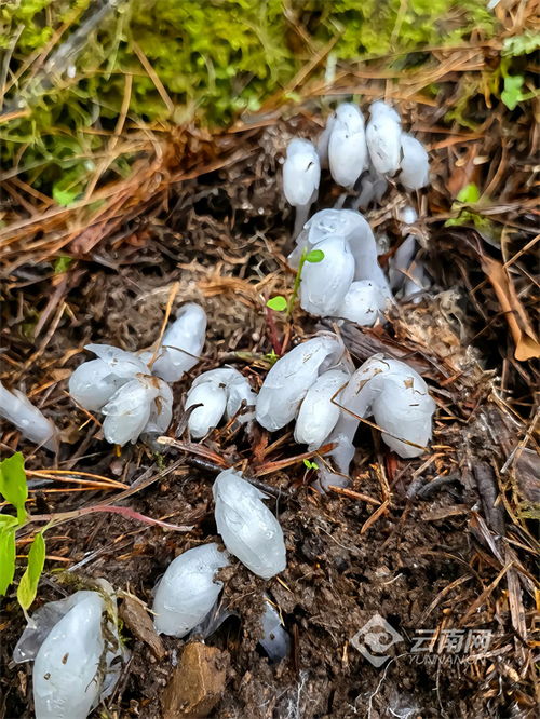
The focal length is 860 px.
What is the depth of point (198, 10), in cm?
24.5
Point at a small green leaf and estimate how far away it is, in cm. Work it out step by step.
Pixel: (31, 572)
Edge pixels: (23, 608), (41, 533)
Apparent size = √((41 − 23)² + (608 − 533)²) = 77 px
Real size ≈ 1.5 cm
Depth = focal length × real size ÷ apparent size = 860 × 1.5 ÷ 77 = 16.8 cm
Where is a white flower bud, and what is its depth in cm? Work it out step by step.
Pixel: (70, 663)
Edge pixels: (54, 718), (91, 592)
Apparent size = √((91 − 54)² + (718 − 592)²) = 131 px
Real size ≈ 2.6 cm
Depth = focal length × real size ÷ apparent size = 860 × 2.6 ÷ 131 = 17.1 cm
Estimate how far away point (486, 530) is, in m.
0.186
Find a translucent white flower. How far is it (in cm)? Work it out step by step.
Pixel: (386, 408)
Edge pixels: (322, 472), (419, 375)
Apparent size = √((419 − 322)² + (472 − 375)²) = 137 px
Real size ≈ 3.1 cm
Depth = focal length × real size ÷ apparent size = 860 × 3.1 ÷ 137 = 19.5 cm
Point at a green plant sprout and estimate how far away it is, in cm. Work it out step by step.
Pixel: (296, 287)
Edge pixels: (278, 311), (316, 249)
Apparent size = √((316 − 278)² + (311 − 249)²) = 73 px
Real size ≈ 1.9 cm
Depth = focal length × real size ÷ apparent size = 860 × 1.9 ÷ 73 = 22.4 cm
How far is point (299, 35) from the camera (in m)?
0.254
